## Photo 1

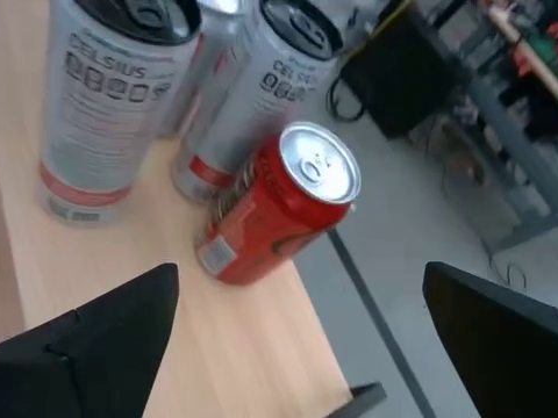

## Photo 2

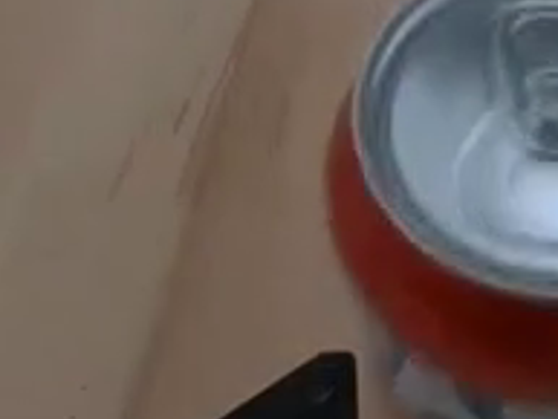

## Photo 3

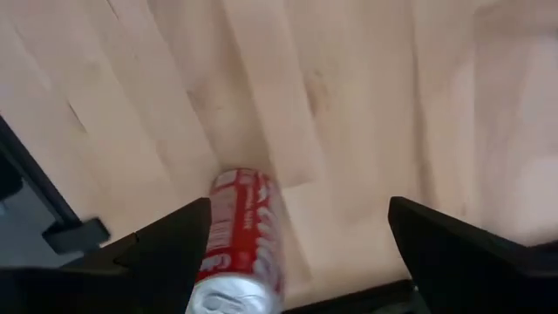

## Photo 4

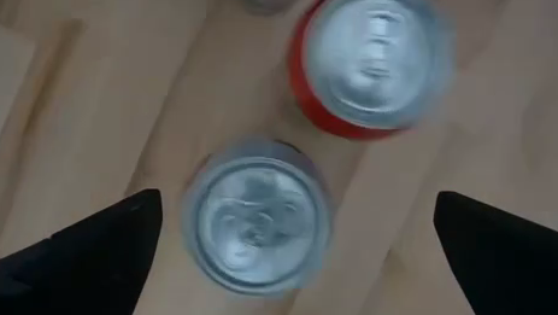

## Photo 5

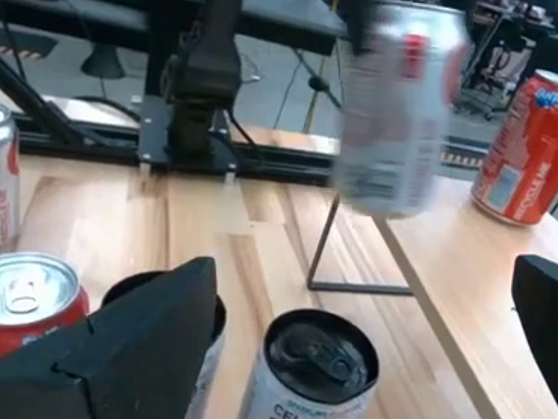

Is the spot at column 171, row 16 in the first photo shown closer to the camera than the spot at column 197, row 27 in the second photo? Yes.
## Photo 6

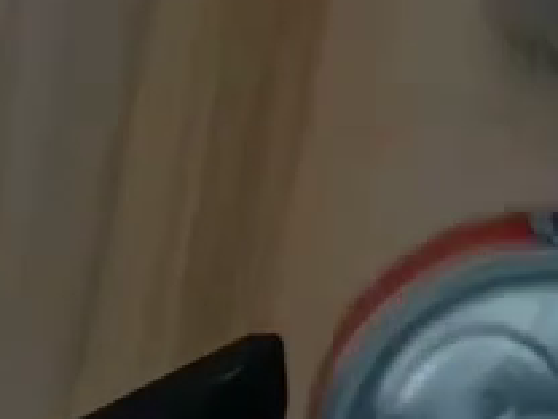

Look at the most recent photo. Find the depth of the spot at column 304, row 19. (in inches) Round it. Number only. 9
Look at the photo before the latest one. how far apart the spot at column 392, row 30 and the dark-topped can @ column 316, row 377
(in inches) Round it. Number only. 7
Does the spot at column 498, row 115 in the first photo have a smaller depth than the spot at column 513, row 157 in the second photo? No.
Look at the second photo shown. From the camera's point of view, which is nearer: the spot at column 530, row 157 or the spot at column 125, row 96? spot at column 530, row 157
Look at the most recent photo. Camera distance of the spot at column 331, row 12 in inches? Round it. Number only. 9
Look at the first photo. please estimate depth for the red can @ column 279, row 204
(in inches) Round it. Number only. 8
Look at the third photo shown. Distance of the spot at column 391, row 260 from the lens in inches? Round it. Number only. 12
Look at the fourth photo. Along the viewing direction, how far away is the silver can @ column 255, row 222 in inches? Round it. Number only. 6
